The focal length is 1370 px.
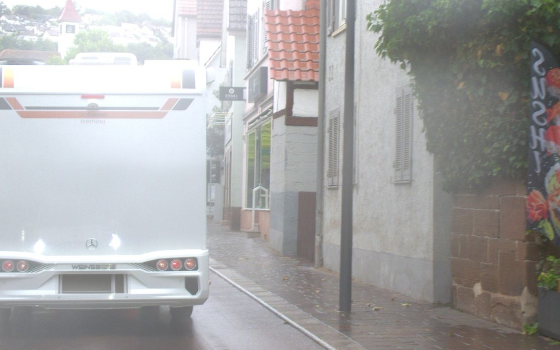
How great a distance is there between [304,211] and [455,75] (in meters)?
14.2

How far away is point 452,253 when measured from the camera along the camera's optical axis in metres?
16.1

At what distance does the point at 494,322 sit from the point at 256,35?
1204 inches

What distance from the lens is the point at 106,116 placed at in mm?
12766

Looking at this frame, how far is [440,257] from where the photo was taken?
16.3 metres

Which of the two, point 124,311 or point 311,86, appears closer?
point 124,311

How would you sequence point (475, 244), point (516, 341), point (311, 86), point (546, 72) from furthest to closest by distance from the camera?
point (311, 86), point (475, 244), point (516, 341), point (546, 72)

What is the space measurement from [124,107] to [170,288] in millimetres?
1741

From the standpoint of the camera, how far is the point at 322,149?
2807cm

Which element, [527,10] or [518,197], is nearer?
[527,10]

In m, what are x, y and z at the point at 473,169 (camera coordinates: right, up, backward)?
(2.05, 0.06, -14.60)

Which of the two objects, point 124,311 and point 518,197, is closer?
point 124,311

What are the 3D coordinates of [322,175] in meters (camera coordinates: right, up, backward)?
(0.86, -0.02, -28.09)

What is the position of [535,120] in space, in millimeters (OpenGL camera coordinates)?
(2409, 508, -12991)

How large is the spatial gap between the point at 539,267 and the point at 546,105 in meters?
1.67

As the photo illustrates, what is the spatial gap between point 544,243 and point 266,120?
83.3 ft

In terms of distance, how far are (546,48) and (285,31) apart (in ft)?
56.9

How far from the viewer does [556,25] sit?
41.0 ft

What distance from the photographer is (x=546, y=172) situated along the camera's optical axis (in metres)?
12.6

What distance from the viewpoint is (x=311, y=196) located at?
28074 mm

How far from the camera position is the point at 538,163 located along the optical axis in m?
13.1

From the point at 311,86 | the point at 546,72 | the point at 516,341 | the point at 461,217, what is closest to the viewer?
the point at 546,72

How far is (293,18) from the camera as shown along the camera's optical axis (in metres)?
30.0
